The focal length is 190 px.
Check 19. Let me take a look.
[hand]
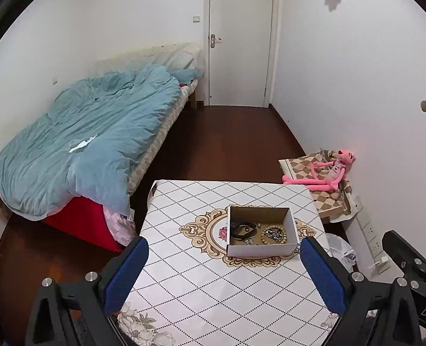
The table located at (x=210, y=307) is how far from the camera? 0.34m.
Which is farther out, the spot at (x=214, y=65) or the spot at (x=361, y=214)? The spot at (x=214, y=65).
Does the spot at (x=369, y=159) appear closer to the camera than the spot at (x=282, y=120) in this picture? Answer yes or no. Yes.
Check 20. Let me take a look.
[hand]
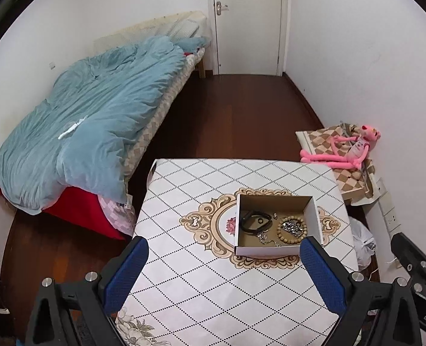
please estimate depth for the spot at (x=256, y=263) 0.36m.
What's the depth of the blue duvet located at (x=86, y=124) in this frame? 0.50m.
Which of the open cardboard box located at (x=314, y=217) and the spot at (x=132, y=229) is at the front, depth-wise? The open cardboard box located at (x=314, y=217).
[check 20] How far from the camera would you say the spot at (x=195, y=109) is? 1.64m.
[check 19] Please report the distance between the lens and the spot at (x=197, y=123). 2.08m.
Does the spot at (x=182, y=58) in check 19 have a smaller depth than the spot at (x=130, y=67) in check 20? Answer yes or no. No.
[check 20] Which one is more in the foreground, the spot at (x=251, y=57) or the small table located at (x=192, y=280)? The small table located at (x=192, y=280).
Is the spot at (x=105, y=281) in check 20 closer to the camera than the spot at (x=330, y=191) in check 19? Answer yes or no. Yes.
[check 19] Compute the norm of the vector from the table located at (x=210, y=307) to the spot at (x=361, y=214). 0.88m.
